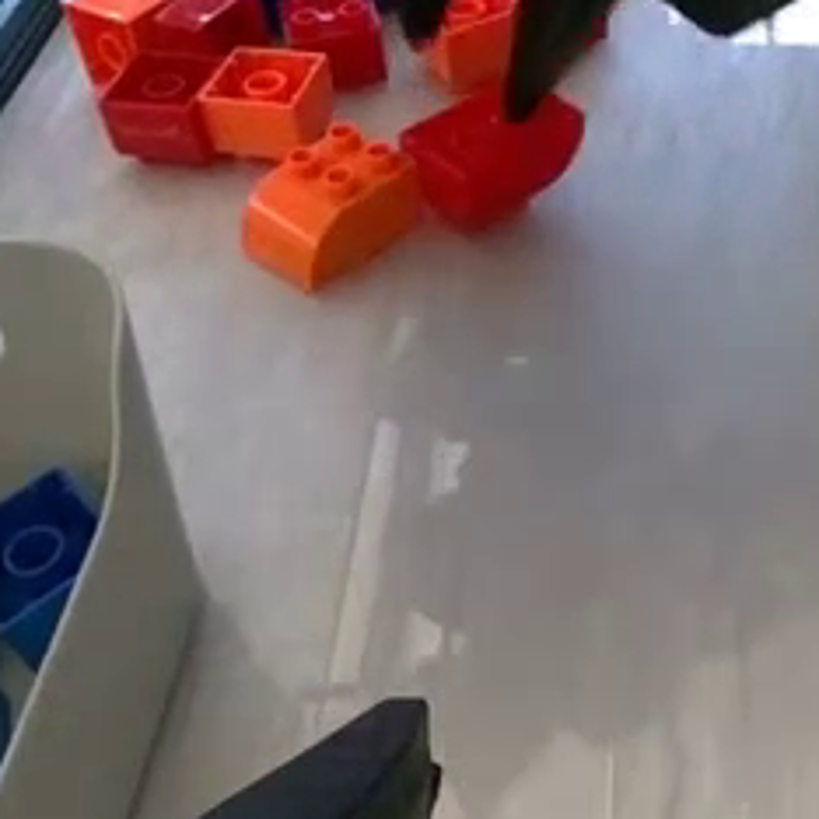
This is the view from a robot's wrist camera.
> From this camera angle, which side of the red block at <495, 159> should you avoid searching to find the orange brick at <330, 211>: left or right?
Right.
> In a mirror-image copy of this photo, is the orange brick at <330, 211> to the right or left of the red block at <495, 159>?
Right.
